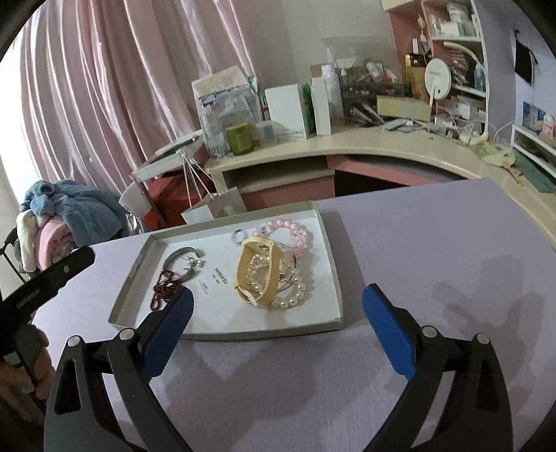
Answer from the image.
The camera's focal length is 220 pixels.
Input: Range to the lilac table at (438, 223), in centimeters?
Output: 25.2 cm
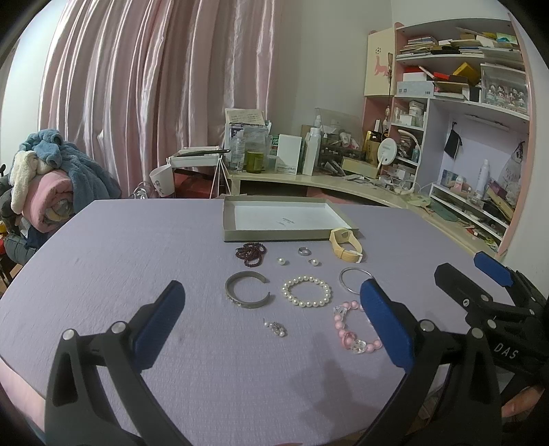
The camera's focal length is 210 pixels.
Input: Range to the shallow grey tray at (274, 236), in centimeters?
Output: 40.9 cm
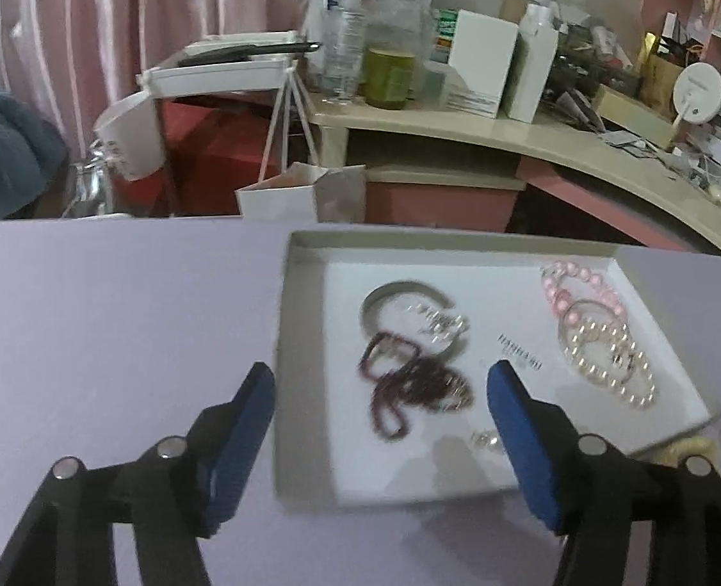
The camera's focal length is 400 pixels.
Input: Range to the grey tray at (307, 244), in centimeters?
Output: 28.2 cm
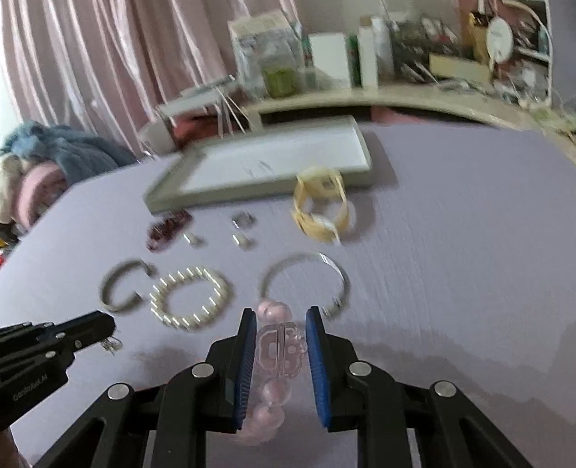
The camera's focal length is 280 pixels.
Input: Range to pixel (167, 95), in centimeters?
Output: 100.8 cm
